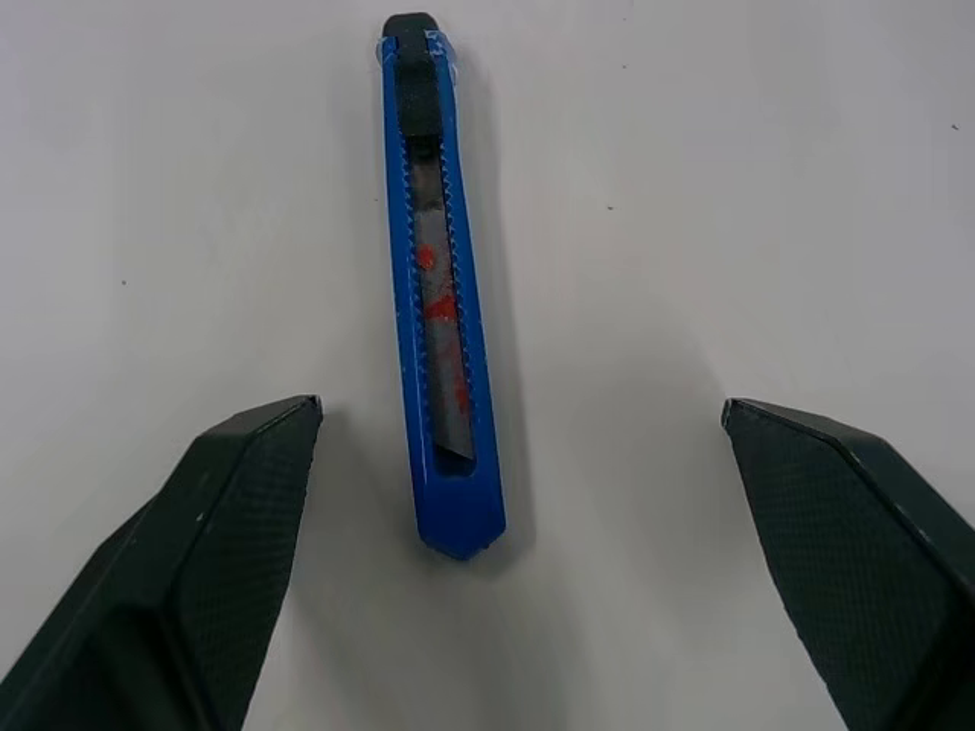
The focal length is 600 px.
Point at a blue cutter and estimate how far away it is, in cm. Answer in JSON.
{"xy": [459, 501], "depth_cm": 9.8}
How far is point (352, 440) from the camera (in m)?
0.10
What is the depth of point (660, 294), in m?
0.12
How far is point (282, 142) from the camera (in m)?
0.13
